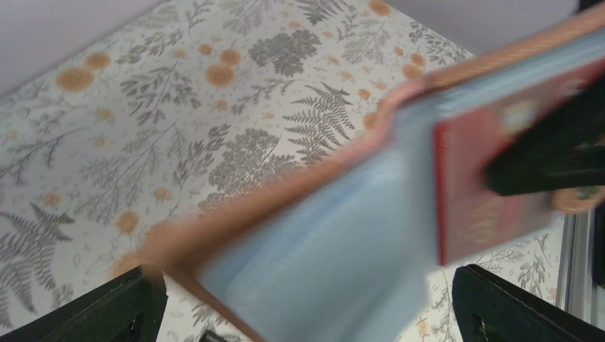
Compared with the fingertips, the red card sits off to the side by 7 cm right.
